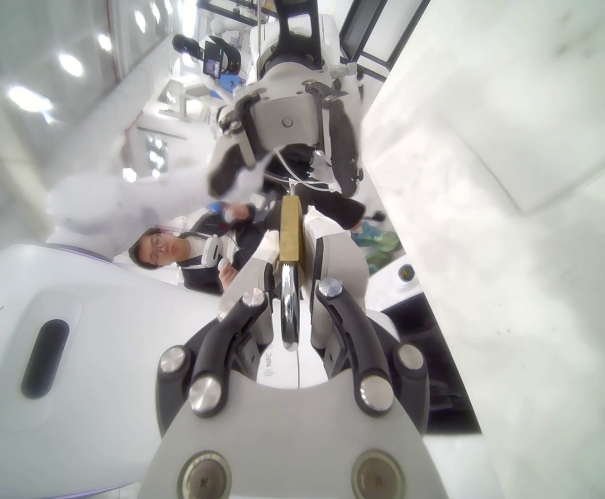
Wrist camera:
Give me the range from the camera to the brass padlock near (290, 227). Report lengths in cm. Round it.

12 cm

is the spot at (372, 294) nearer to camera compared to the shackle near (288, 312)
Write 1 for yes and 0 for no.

0

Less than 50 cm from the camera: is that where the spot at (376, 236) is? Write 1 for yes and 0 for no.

0

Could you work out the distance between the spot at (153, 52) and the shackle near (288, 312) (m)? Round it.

6.18 m

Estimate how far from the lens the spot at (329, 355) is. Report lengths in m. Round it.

0.09 m

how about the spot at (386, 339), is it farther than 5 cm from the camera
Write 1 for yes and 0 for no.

1

